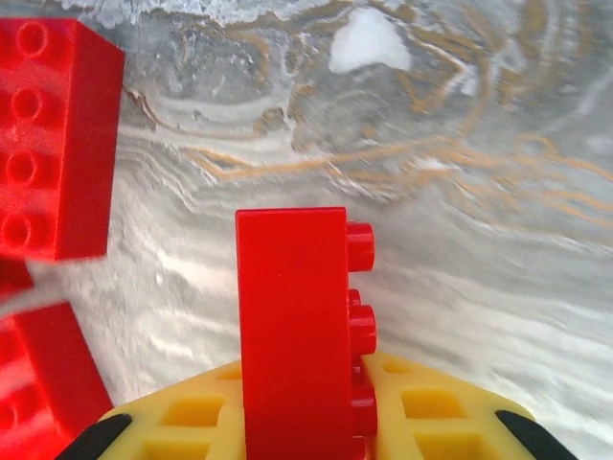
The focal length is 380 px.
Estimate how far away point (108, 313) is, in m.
0.115
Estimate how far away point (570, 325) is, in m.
0.092
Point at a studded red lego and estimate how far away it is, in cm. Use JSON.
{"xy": [60, 71], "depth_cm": 9.6}
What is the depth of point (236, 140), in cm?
10.7
